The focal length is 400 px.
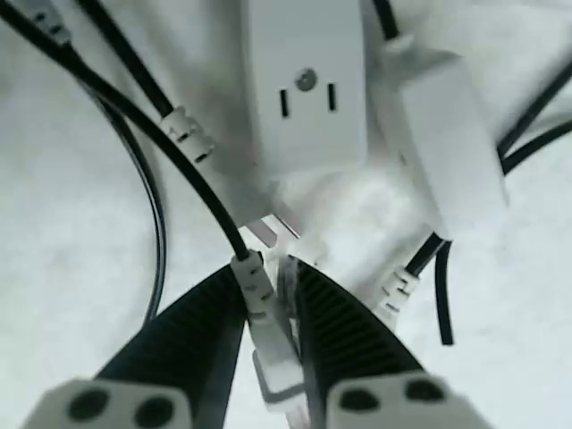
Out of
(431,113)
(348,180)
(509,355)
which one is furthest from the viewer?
(509,355)

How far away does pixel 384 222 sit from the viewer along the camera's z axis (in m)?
0.142

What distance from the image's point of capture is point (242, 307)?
0.117 m

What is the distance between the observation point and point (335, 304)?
0.108 metres

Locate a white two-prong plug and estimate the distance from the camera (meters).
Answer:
(268,335), 0.118 meters

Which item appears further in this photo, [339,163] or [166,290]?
[166,290]

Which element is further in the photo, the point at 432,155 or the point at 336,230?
the point at 336,230

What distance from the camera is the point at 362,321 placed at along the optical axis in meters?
0.102

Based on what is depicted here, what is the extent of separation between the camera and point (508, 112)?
0.422 feet

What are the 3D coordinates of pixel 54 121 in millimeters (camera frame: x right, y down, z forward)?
(-70, -27, 118)

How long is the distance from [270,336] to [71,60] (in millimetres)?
92

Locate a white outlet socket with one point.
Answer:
(308, 89)

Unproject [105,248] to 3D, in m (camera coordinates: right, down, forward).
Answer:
(-0.064, 0.011, 0.137)

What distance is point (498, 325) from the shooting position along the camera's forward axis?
0.167 m

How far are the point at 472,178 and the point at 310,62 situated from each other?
0.052 m

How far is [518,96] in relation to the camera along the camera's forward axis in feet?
0.416

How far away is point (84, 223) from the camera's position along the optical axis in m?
0.133

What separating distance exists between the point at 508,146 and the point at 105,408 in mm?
131

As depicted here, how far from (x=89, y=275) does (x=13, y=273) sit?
0.082ft
